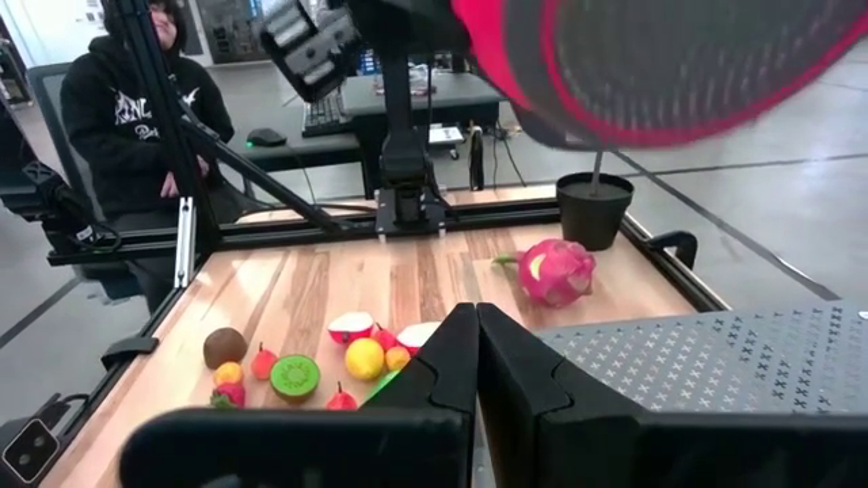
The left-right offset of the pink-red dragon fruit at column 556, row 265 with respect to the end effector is 13.6 cm right.
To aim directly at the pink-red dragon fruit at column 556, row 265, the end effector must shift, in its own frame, down.
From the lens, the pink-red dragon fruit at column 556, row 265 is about 53.5 cm away.
